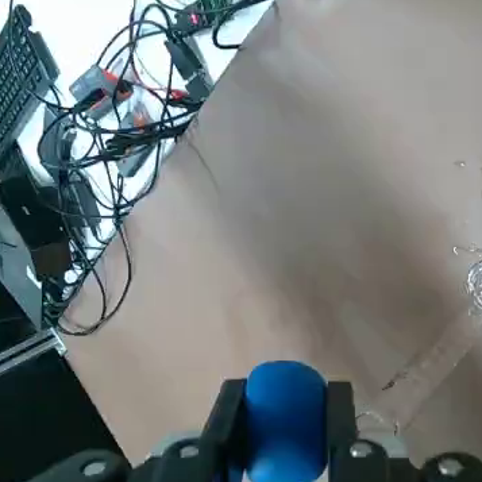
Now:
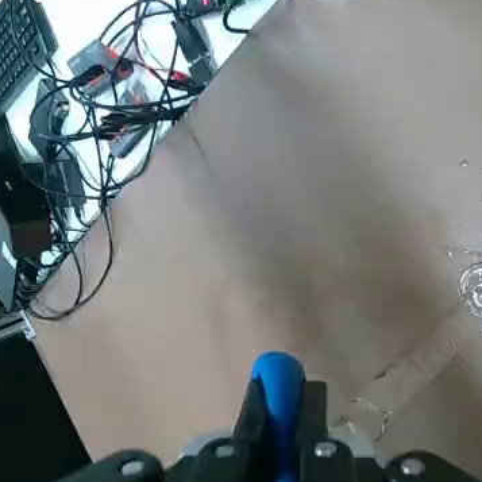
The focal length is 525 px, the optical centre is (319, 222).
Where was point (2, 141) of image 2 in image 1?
[16, 166]
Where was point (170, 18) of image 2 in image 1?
[163, 38]
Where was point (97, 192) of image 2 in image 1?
[111, 211]
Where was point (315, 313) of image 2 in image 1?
[330, 317]
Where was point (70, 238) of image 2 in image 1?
[90, 256]
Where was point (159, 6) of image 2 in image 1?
[151, 27]
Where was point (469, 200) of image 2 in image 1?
[469, 199]
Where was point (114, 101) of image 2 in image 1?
[117, 124]
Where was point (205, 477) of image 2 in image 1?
on the gripper
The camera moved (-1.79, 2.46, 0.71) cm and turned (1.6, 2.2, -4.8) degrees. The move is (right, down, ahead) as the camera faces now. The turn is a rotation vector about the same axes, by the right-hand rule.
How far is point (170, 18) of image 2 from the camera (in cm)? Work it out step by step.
Same point in image 1: (163, 38)
Lens distortion: small
Without the rotation = (163, 38) rotated by (-1.6, -2.2, 4.8) degrees = (158, 39)
Shift in y = 39 - 18 = 21 px
Pixels from centre = 39 - 222 = -183 px
Depth = (focal length · move down - pixels from centre · move ahead) / shift = (525 · 2.46 - (-183) · 0.71) / 21 = (1291.5 - (-129.93)) / 21 = 1421.43 / 21 = 67.7 cm
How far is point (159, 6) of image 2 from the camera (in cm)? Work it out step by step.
Same point in image 1: (151, 27)
Lens distortion: small
Without the rotation = (151, 27) rotated by (-1.6, -2.2, 4.8) degrees = (147, 27)
Shift in y = 27 - 6 = 21 px
Pixels from centre = 27 - 222 = -195 px
Depth = (focal length · move down - pixels from centre · move ahead) / shift = (525 · 2.46 - (-195) · 0.71) / 21 = (1291.5 - (-138.45)) / 21 = 1429.95 / 21 = 68.1 cm
